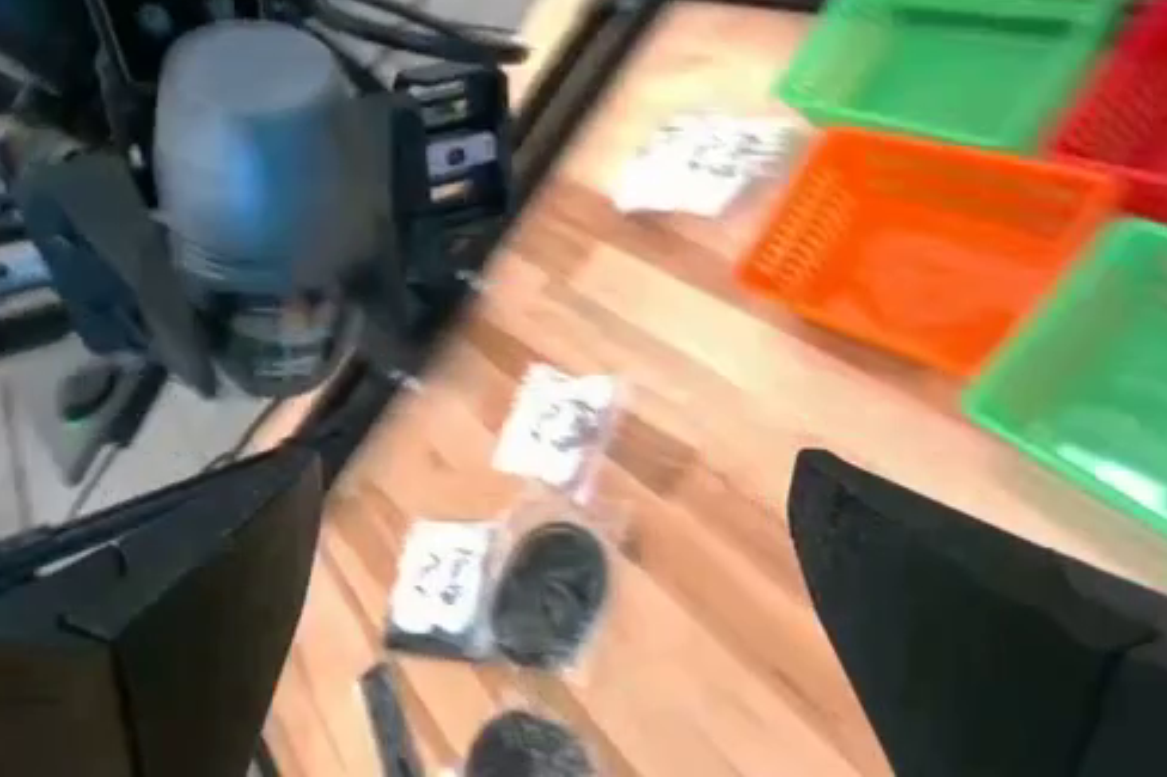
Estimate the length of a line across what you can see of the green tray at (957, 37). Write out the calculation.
Actual span ≈ 15.5 cm
Opposite edges: (806, 42), (1090, 56)
Span in pixels = √((1090 − 806)² + (56 − 42)²) = 284 px
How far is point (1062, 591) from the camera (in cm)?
6.6
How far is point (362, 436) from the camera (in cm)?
71.5
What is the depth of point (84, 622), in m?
0.060
